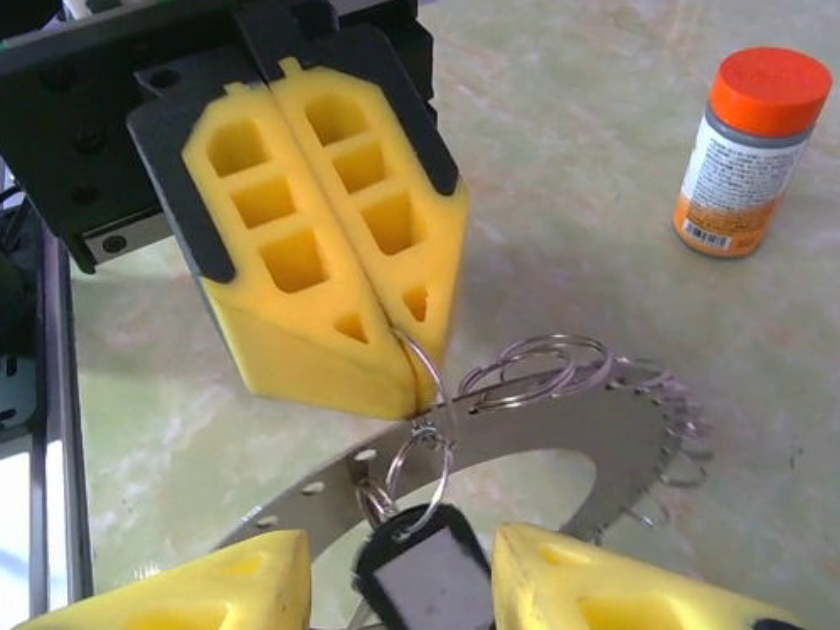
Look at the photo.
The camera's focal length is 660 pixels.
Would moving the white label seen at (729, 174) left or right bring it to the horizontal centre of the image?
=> Left
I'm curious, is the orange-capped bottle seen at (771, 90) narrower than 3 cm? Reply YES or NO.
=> NO
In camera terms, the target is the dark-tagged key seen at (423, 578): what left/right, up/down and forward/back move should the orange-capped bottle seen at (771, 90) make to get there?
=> 17.9 cm to the left, then 14.8 cm down, then 20.2 cm back
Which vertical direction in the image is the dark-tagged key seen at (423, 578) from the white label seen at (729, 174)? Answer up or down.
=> Down
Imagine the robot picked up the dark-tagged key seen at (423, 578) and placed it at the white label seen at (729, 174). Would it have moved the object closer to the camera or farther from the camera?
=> Farther
